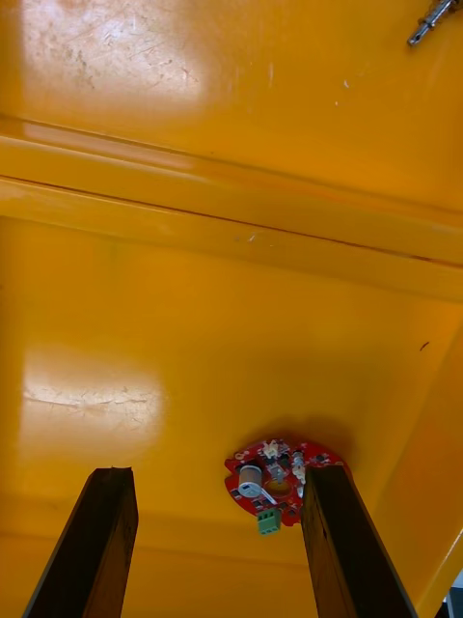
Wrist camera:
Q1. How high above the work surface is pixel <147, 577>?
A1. 19 mm.

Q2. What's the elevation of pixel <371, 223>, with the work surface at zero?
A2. 65 mm.

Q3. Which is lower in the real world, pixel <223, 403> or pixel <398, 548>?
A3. Pixel <223, 403>.

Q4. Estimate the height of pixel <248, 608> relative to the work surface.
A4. 29 mm.

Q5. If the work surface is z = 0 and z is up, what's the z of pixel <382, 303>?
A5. 0 mm.

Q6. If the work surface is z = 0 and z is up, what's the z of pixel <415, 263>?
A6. 65 mm.

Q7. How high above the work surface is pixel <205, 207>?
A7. 64 mm.

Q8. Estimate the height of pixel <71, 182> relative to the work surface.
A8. 65 mm.

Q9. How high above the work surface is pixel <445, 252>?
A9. 65 mm.

